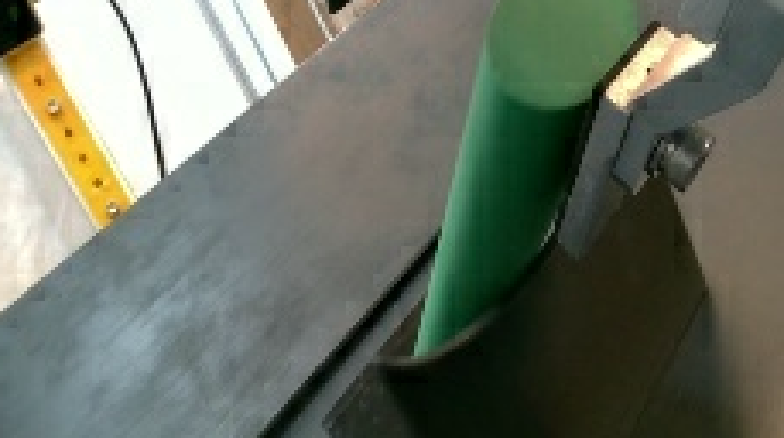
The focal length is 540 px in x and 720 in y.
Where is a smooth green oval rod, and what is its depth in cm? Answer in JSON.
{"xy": [552, 39], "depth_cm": 11.8}
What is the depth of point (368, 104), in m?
0.48
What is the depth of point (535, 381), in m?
0.16
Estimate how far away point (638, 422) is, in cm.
17.9
